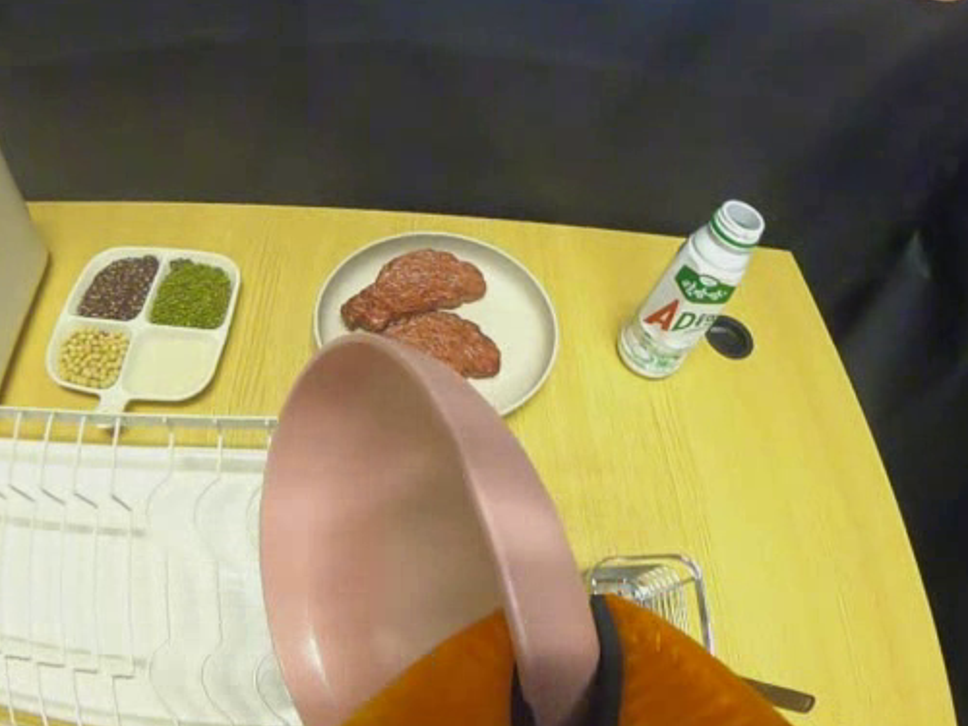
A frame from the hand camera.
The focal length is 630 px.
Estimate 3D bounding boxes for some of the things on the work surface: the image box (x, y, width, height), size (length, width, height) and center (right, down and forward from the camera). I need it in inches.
- white bottle: [618, 199, 145, 180]; [1.9, 1.8, 7.7]; [5.9, -1.9, 19.0] in

